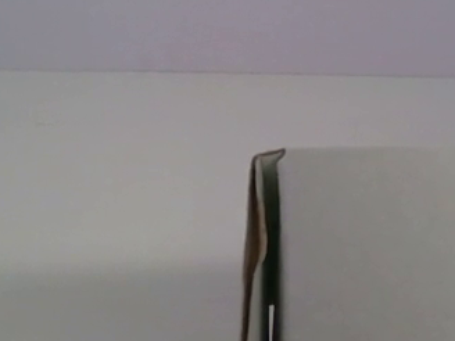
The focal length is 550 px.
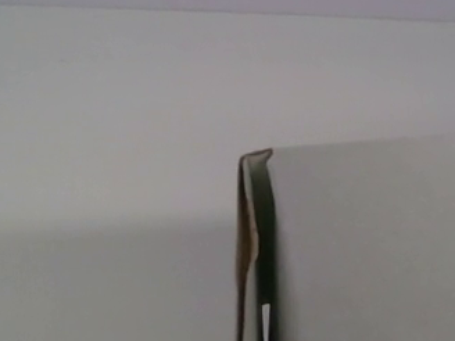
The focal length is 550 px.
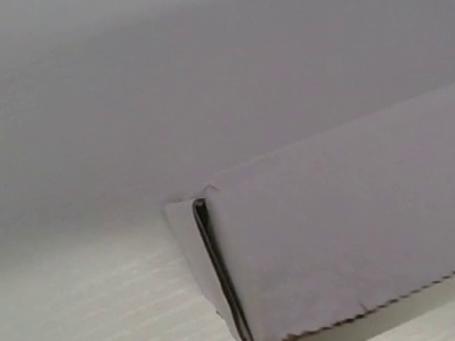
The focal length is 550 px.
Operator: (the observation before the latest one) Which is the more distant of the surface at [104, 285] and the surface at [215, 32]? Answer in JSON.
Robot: {"estimate": "surface at [215, 32]"}
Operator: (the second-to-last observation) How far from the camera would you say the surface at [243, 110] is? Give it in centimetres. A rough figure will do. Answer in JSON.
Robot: {"estimate_cm": 43}
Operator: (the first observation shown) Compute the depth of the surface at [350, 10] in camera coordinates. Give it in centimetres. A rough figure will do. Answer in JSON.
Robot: {"estimate_cm": 56}
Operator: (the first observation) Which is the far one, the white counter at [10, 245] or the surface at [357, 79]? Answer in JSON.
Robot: {"estimate": "surface at [357, 79]"}
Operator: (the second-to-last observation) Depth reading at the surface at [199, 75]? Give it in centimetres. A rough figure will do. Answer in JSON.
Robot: {"estimate_cm": 46}
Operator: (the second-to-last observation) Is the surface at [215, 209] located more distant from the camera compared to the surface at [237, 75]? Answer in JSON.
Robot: {"estimate": false}
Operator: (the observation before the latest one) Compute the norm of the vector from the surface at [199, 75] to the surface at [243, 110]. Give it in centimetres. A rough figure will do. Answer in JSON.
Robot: {"estimate_cm": 5}
